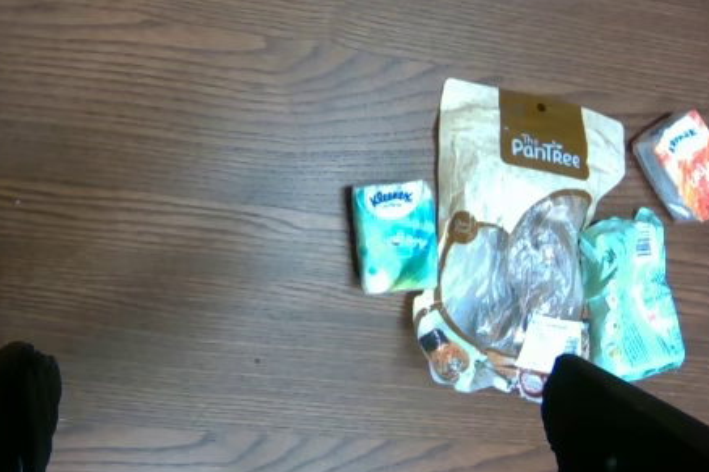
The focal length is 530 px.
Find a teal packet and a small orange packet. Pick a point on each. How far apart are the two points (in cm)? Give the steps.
Teal packet: pixel (636, 332), depth ~ 38.9 cm
Small orange packet: pixel (683, 160), depth ~ 40.1 cm
Gap in the image plane ~ 13.6 cm
Depth gap = 40.1 - 38.9 = 1.2 cm
Distance = sqrt(gap in the image plane**2 + depth gap**2) = sqrt(13.6**2 + 1.2**2) = 13.7 cm
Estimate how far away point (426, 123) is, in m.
0.398
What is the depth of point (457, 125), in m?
0.390
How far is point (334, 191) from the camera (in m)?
0.386
